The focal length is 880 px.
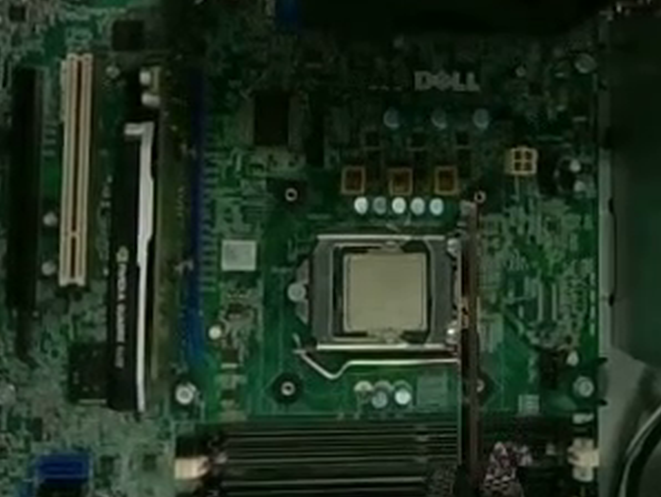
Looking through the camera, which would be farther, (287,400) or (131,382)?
(287,400)

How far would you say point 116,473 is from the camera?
350 mm

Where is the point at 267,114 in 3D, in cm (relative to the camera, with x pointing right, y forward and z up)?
(-2.4, 34.5, 5.3)

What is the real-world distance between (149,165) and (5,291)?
103mm

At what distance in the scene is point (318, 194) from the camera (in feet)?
1.140

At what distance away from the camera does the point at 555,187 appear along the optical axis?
34.9 centimetres

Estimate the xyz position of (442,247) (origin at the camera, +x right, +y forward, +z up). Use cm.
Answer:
(4.4, 34.5, 0.1)

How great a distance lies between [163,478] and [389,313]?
0.346 feet

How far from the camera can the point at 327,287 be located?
344 millimetres

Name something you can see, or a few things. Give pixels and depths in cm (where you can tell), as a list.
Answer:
- long black memory sockets [336,453]: 34.9 cm
- ram [466,305]

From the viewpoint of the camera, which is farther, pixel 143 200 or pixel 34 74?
pixel 34 74

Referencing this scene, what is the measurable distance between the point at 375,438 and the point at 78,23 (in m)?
0.197

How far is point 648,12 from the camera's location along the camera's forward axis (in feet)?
1.023

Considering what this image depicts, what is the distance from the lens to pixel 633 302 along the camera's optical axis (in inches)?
13.22

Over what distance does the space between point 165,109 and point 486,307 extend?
0.499 feet

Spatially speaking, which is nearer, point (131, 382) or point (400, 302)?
point (131, 382)

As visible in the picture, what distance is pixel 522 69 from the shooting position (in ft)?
1.138

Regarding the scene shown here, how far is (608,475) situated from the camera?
360 millimetres
